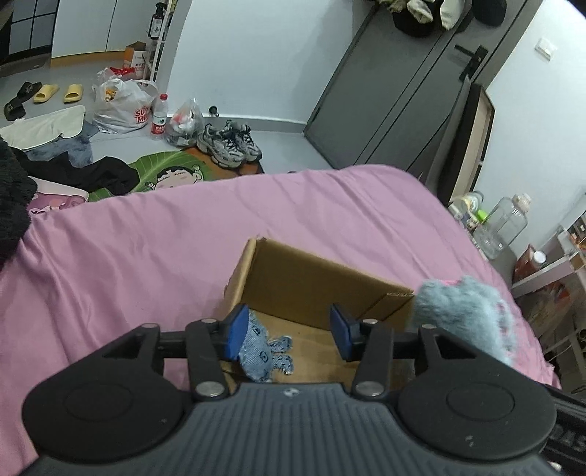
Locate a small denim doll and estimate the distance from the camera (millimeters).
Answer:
[262, 347], 205 millimeters

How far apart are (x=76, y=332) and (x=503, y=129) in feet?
4.266

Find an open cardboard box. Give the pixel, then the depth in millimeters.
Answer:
(311, 286), 224 millimeters

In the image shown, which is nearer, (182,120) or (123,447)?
(123,447)

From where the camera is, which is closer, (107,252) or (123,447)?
(123,447)

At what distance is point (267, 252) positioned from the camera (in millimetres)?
203

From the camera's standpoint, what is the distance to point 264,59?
106.8 cm

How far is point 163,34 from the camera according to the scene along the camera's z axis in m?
0.897

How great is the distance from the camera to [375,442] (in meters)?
0.042

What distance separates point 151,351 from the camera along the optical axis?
0.073 metres

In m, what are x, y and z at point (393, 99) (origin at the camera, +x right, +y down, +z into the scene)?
(0.500, -0.699, 1.119)

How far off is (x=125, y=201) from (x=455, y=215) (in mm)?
832

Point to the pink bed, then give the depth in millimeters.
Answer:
(146, 234), 254 millimeters

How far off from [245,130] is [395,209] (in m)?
0.865

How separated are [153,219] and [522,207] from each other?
85.9 cm

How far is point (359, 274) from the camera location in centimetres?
21.1

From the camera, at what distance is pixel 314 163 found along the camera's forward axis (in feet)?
4.703

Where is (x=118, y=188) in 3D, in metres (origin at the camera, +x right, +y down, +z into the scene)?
(-0.574, -0.188, 0.766)

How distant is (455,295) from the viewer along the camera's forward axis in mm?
127

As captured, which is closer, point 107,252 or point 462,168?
point 107,252
